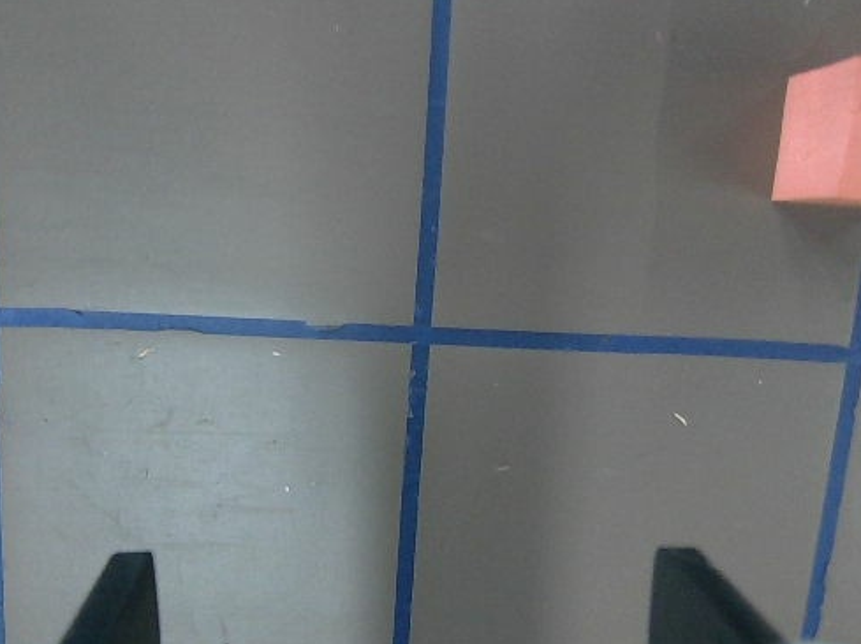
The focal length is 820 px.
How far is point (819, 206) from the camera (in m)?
0.44
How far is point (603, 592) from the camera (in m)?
0.48
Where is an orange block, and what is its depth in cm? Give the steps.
Position in the image: (838, 132)
Endpoints: (831, 205), (840, 61)
Size in pixels = sqrt((840 - 831)^2 + (205 - 61)^2) = 144 px
Actual size: about 6.8 cm
Distance from the camera = focal length * actual size / size in pixels = 820 * 6.8 / 144 = 38.7 cm
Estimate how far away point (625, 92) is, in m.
0.43
